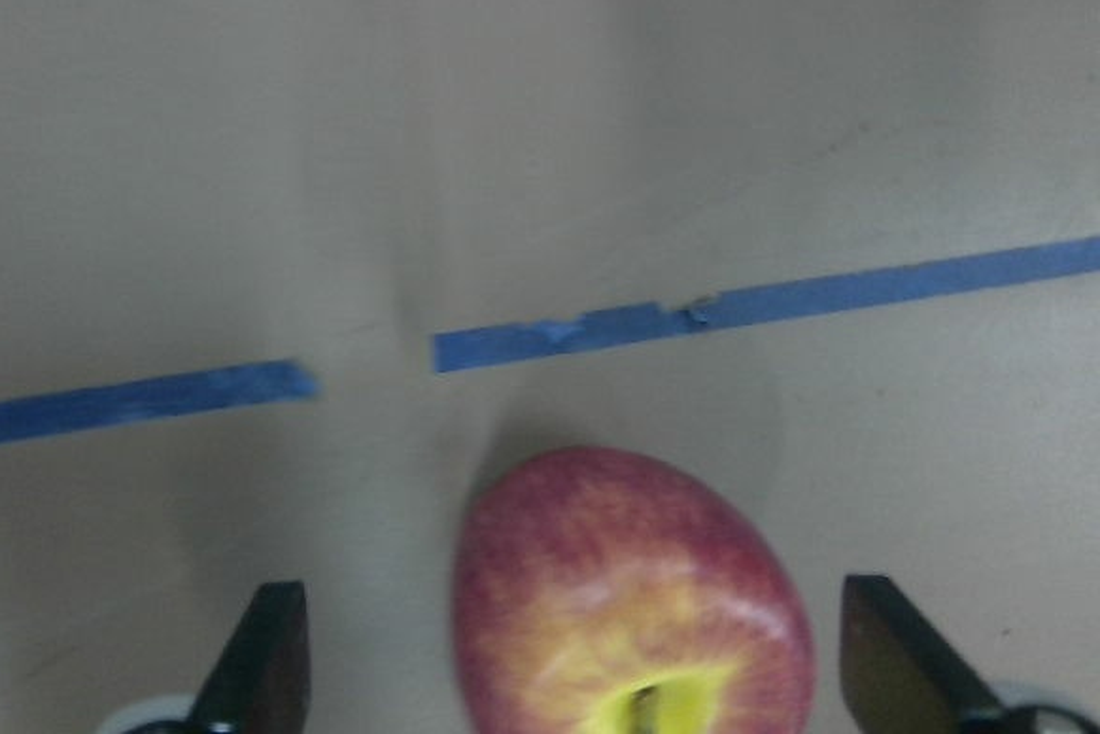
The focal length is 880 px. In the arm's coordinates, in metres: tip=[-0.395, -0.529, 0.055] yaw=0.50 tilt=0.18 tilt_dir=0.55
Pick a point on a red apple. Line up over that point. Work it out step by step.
Red apple: pixel (622, 606)
Going straight down, the gripper lands at: (554, 571)
Offset right in the image ≈ 0.012 m
Offset up in the image ≈ -0.005 m
Image right, in the arm's axes = (cos(yaw), sin(yaw)) = (cos(0.50), sin(0.50)) = (0.878, 0.479)
Image up, in the arm's axes = (-sin(yaw), cos(yaw)) = (-0.479, 0.878)
Move = offset right × image right + offset up × image up = 0.012 × (0.878, 0.479) + (-0.005) × (-0.479, 0.878) = (0.013, 0.001) m
Goal = tip + move = (-0.395, -0.529) + (0.013, 0.001) = (-0.382, -0.528) m
Distance to move = √(0.013² + 0.001²) = 0.013 m
Lined up already (within 0.02 m)? 0.013 < 0.02, so yes
